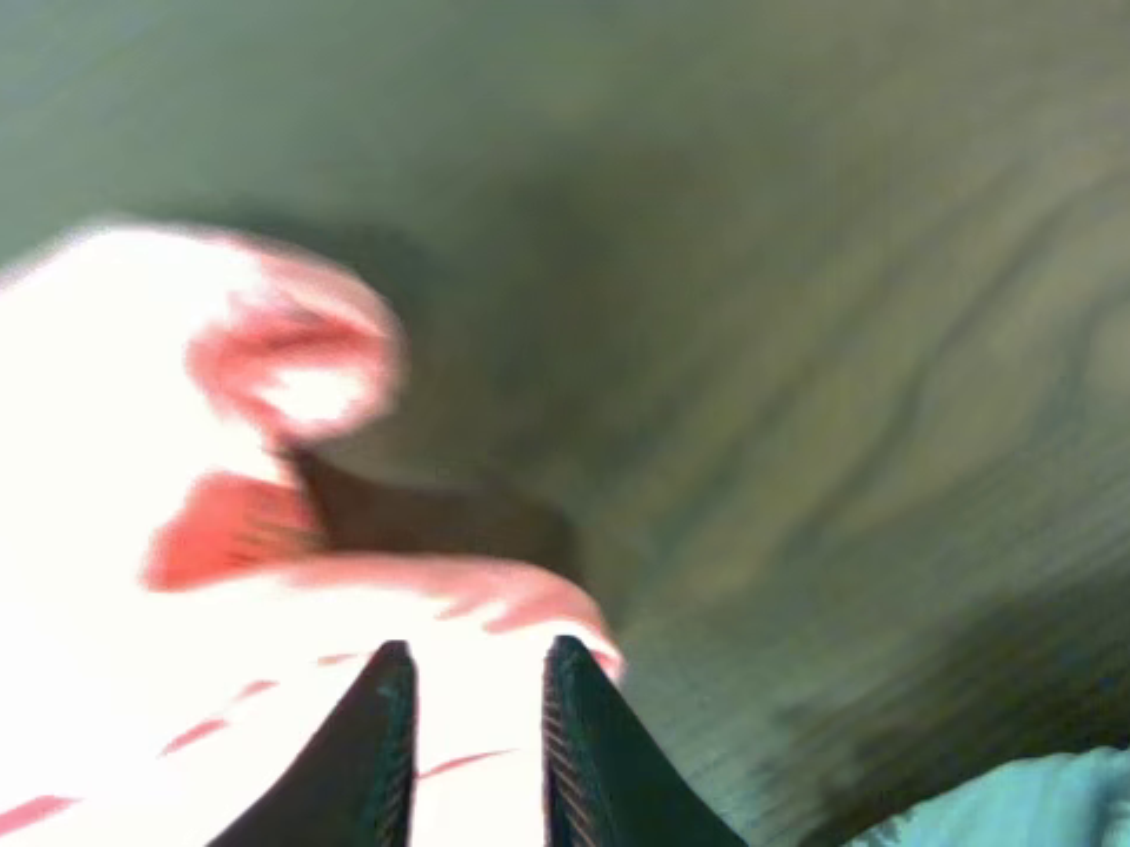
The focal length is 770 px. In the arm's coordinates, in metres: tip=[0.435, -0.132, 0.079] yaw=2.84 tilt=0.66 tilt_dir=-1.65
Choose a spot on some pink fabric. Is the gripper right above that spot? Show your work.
Pink fabric: pixel (60, 636)
Where the gripper would land: (545, 644)
Offset right in the image ≈ -0.128 m
Offset up in the image ≈ -0.001 m
Image right, in the arm's axes = (cos(yaw), sin(yaw)) = (cos(2.84), sin(2.84)) = (-0.955, 0.297)
Image up, in the arm's axes = (-sin(yaw), cos(yaw)) = (-0.297, -0.955)
Move = offset right * image right + offset up * image up = -0.128 * (-0.955, 0.297) + (-0.001) * (-0.297, -0.955) = (0.123, -0.037) m
Goal = tip + move = (0.435, -0.132) + (0.123, -0.037) = (0.558, -0.169) m
Distance to move = sqrt(0.123^2 + (-0.037)^2) = 0.128 m
Lined up (within 0.02 m)? 0.128 >= 0.02, so no
